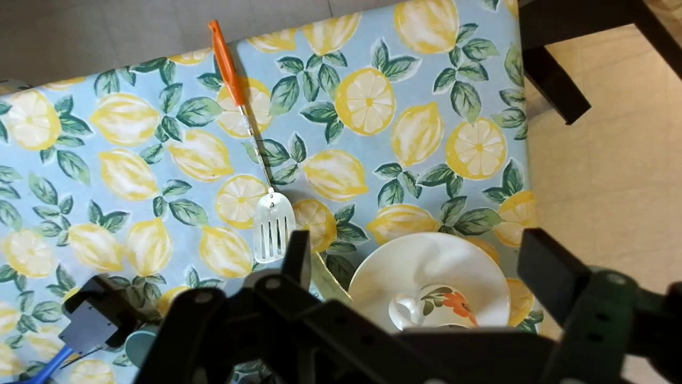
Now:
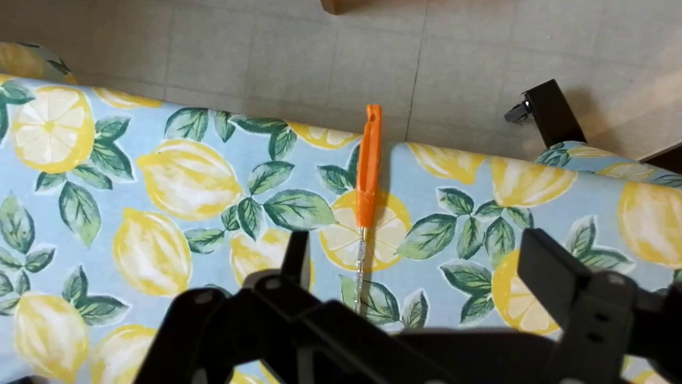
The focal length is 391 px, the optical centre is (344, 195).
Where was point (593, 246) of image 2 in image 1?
[390, 58]
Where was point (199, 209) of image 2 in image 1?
[140, 136]
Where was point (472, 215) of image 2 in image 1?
[305, 70]
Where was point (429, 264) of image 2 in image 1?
[292, 113]
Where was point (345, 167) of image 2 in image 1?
[213, 71]
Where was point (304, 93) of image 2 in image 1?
[237, 34]
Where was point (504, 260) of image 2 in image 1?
[337, 91]
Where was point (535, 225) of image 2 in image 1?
[347, 60]
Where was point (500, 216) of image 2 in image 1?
[322, 63]
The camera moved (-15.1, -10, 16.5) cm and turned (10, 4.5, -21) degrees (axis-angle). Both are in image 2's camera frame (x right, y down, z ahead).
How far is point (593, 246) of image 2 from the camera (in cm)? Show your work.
Match in image 1: (390, 58)
Lens distortion: small
With the camera's turn undone = (390, 58) rotated by (-10, -4.5, 21) degrees = (390, 149)
Parallax in x = 390 - 593 = -203 px
Pixels from centre = 390 - 344 = 46 px
Depth = (focal length × move right - pixels from centre × move ahead) / parallax = (391 × (-15.1) - 46 × 16.5) / (-203) = (-5904.1 - 759) / (-203) = -6663.1 / (-203) = 32.8 cm
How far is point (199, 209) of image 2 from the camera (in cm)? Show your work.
Match in image 1: (140, 136)
Lens distortion: small
With the camera's turn undone = (140, 136) rotated by (-10, -4.5, 21) degrees = (130, 127)
Parallax in y = 127 - 209 = -82 px
Pixels from centre = 127 - 195 = -68 px
Depth = (focal length × move down - pixels from centre × move ahead) / parallax = (391 × (-10) - (-68) × 16.5) / (-82) = (-3910 - (-1122)) / (-82) = -2788 / (-82) = 34.0 cm
